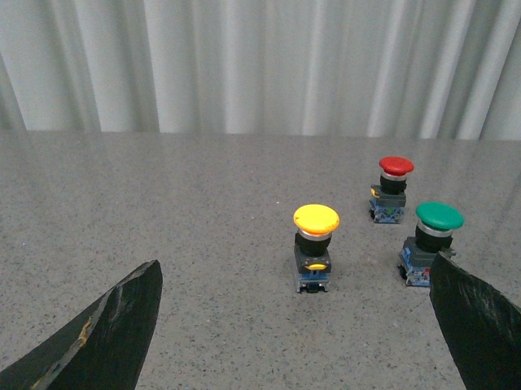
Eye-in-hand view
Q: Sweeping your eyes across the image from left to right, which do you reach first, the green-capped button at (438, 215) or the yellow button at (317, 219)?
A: the yellow button
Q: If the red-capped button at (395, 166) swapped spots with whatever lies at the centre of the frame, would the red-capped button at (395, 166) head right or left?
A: left
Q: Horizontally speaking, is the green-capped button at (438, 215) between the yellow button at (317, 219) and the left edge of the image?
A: no
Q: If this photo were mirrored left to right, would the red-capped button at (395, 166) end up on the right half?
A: no
